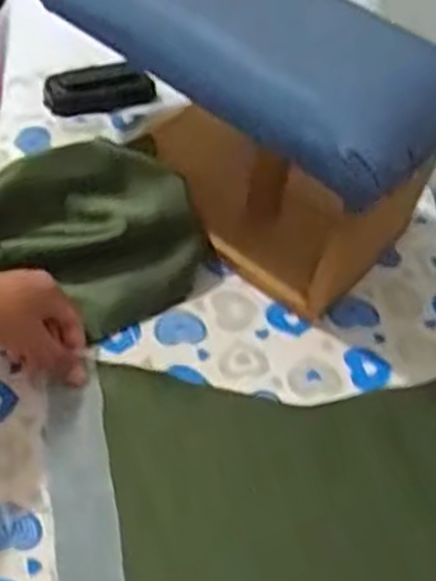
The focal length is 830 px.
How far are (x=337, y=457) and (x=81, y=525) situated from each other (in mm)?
238

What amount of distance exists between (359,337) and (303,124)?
0.189m

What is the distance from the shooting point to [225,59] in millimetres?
597

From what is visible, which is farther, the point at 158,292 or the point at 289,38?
the point at 158,292

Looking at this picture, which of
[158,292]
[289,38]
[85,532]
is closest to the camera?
[85,532]

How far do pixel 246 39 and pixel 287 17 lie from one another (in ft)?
0.109

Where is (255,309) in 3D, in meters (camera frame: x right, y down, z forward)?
(0.030, 0.015, 0.685)

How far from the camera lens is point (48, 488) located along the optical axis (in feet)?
1.837

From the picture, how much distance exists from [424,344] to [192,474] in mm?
217

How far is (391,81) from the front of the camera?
1.873 ft

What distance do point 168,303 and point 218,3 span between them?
23.5 cm

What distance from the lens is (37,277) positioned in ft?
1.935

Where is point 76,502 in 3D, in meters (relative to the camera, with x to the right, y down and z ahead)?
(-0.096, 0.142, 0.554)

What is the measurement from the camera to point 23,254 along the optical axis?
63.9 cm

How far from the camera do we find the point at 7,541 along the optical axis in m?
0.540

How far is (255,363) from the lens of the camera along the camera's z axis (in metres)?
0.652

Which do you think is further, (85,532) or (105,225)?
(105,225)

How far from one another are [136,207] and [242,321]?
4.95 inches

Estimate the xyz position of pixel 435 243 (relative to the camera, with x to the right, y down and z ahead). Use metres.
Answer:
(0.190, -0.041, 0.744)

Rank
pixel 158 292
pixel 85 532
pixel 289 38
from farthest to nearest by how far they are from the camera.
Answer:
pixel 158 292 > pixel 289 38 > pixel 85 532

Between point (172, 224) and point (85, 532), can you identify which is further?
point (172, 224)

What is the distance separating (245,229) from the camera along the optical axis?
27.62 inches

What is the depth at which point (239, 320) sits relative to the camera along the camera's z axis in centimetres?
67.3
